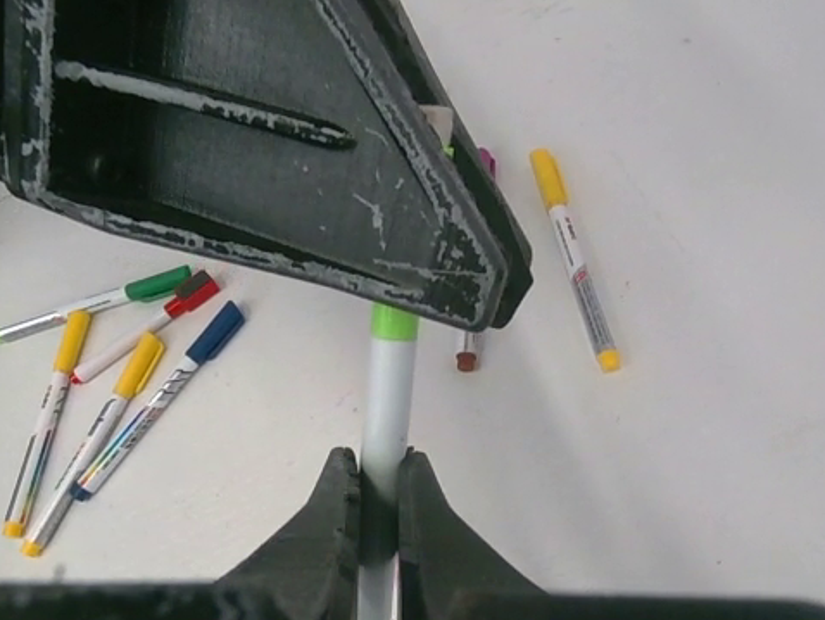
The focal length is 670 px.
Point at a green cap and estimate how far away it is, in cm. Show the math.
Position in the image: (156, 287)
Opposite edges: (127, 295), (190, 276)
Size in the image = √((190 − 127)² + (295 − 276)²) = 66 px
Actual size ≈ 4.2 cm
Distance from the camera = focal length × actual size / size in the image = 670 × 4.2 / 66 = 42.6 cm
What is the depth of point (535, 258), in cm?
36.9
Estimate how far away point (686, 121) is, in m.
0.382
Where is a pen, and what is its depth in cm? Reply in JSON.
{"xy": [551, 185], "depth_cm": 37.3}
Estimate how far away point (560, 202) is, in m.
0.369
